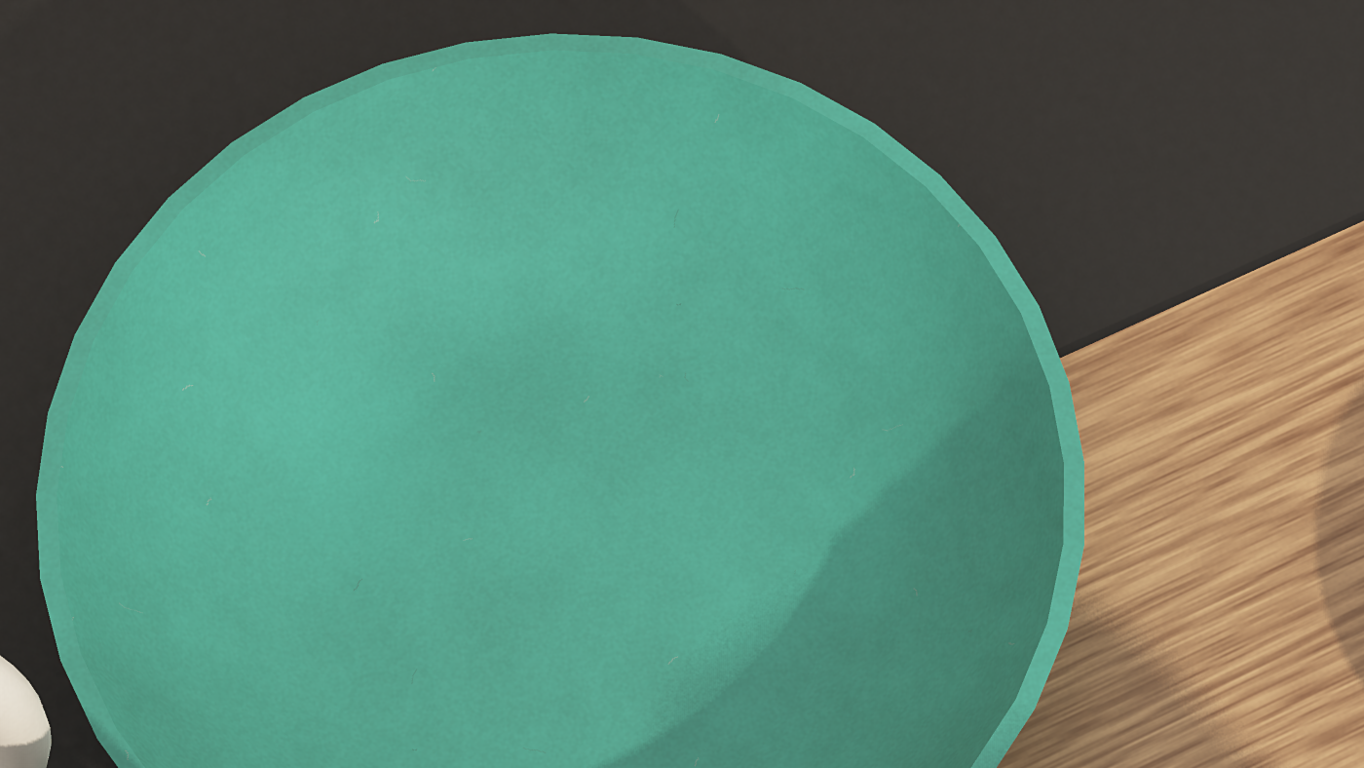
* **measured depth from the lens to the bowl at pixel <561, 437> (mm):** 579
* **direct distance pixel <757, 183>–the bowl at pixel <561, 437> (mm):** 50
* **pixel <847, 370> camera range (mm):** 578
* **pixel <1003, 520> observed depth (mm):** 554
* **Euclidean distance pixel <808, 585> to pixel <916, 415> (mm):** 31
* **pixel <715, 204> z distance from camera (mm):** 584
